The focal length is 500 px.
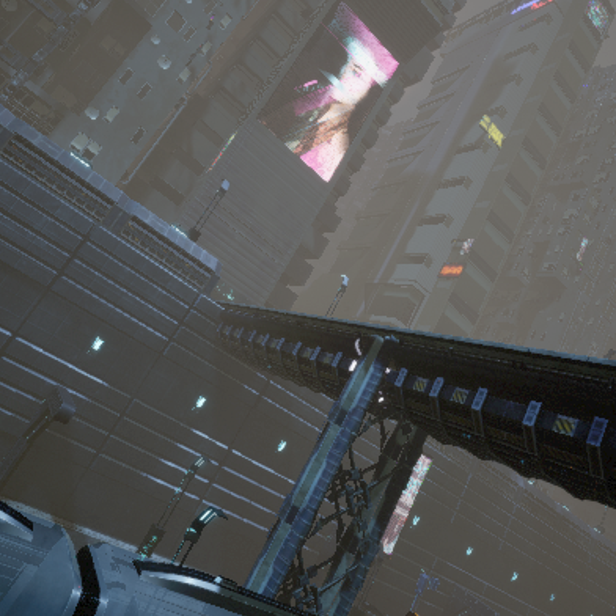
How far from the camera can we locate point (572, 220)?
6939cm

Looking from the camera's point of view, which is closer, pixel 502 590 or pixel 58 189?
pixel 58 189

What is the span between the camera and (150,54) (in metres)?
35.5

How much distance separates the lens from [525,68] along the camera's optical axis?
221ft

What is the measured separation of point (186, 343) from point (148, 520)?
8.83m

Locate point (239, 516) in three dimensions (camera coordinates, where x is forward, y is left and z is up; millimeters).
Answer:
(28136, 3704, -11103)

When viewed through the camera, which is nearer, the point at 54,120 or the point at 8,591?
the point at 8,591

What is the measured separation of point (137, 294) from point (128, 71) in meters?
20.2

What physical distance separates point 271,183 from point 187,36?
41.8 ft

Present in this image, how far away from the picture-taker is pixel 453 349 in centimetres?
1304

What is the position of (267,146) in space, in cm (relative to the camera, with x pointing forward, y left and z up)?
(3928, 322, 1298)

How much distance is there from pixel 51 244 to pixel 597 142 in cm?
8066

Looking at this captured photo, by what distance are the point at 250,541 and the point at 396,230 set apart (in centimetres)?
4847

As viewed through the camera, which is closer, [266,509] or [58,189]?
[58,189]

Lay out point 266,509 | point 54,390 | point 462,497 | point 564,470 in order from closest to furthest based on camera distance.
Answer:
point 564,470
point 54,390
point 266,509
point 462,497

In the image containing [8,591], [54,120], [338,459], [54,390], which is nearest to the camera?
[338,459]

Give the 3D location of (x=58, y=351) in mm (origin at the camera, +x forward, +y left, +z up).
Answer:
(22946, 11295, -1879)

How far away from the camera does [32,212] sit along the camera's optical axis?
21.7m

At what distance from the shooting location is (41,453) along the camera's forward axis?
2295cm

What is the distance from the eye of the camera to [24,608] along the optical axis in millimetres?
8711

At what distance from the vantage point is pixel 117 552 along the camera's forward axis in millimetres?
23471

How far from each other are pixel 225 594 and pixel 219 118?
3734 centimetres

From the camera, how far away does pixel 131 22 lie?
120 feet
